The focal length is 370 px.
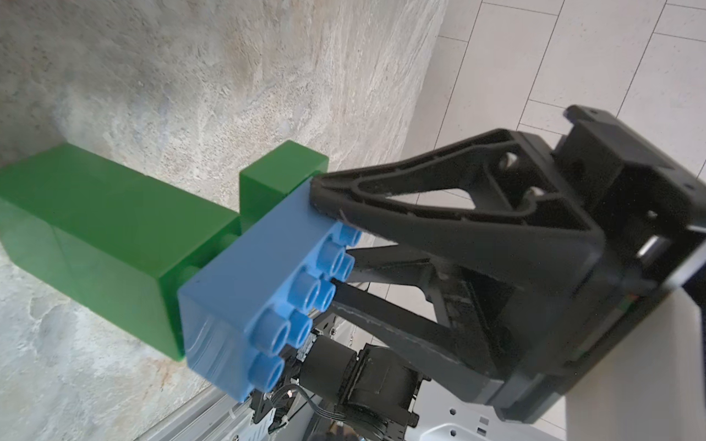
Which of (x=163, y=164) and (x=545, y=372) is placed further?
(x=163, y=164)

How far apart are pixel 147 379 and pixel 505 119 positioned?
24.47 inches

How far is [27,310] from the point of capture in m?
0.127

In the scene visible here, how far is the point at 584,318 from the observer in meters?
0.107

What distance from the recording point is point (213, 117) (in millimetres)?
186

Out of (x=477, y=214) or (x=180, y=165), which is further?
(x=180, y=165)

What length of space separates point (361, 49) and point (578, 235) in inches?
11.08

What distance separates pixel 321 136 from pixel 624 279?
0.246 meters

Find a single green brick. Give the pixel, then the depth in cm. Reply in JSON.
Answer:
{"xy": [278, 177], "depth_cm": 12.2}

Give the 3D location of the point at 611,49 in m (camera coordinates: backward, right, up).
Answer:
(-0.581, 0.385, 0.237)

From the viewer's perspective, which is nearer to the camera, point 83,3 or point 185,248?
point 185,248

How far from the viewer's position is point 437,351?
0.422 ft

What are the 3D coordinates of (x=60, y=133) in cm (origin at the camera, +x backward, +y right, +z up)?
(-12.1, -9.8, 2.7)

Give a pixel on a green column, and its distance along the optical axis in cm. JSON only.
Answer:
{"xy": [93, 228], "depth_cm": 9.5}

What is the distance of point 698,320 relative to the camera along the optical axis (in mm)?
96

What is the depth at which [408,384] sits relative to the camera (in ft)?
1.245

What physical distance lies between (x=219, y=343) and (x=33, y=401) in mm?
119

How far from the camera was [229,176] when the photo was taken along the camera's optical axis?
213 mm

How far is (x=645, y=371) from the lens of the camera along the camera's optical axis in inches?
3.77
